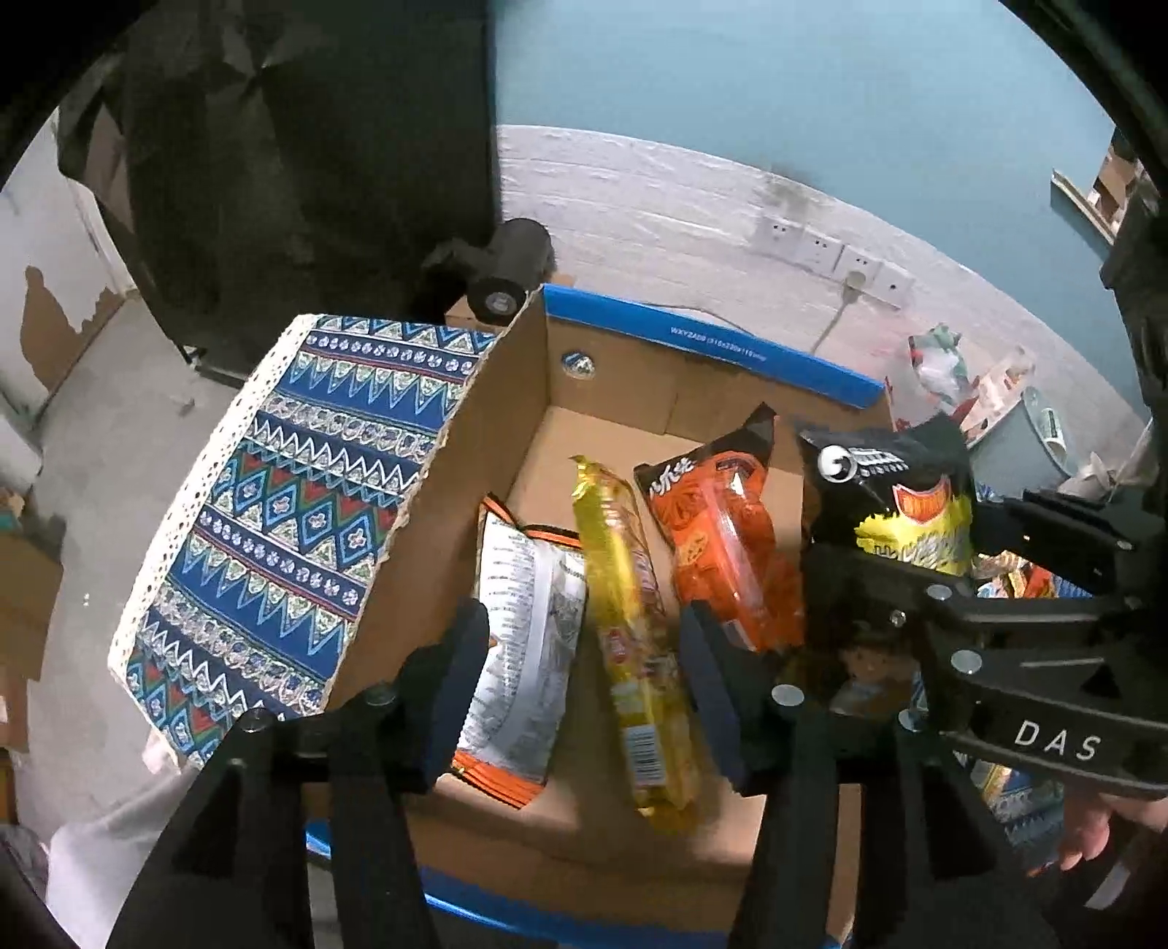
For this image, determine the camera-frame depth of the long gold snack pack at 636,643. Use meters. 0.227 meters
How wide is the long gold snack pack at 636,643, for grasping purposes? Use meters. 0.039 meters
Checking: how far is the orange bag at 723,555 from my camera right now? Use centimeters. 22.2 centimeters
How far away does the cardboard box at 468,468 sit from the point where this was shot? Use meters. 0.224 meters
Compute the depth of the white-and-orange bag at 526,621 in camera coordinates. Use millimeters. 213 millimeters
